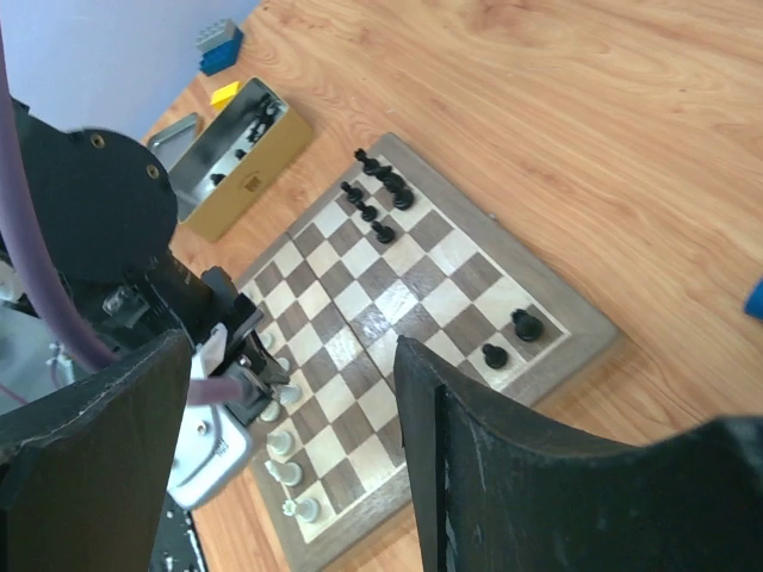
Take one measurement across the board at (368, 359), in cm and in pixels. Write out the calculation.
Physical span ≈ 28.6 cm
Endpoints: (252, 468), (507, 232)
Span in the image = sqrt((507 - 252)^2 + (468 - 232)^2) = 347 px
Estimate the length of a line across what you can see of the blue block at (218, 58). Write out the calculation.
Physical span ≈ 7.7 cm
Endpoints: (202, 71), (241, 42)
Span in the image = sqrt((241 - 202)^2 + (71 - 42)^2) = 49 px
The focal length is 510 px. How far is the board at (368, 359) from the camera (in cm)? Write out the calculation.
Depth = focal length * physical span / span in the image = 510 * 28.6 / 347 = 42.0 cm
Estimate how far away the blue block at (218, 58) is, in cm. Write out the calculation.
Depth = focal length * physical span / span in the image = 510 * 7.7 / 49 = 80.1 cm
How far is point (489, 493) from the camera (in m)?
0.068
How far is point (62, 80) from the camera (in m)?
0.803
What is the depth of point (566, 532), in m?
0.054
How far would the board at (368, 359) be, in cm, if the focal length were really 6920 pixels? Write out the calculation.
Depth = focal length * physical span / span in the image = 6920 * 28.6 / 347 = 570.4 cm
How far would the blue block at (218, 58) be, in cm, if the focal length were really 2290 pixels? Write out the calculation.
Depth = focal length * physical span / span in the image = 2290 * 7.7 / 49 = 359.9 cm
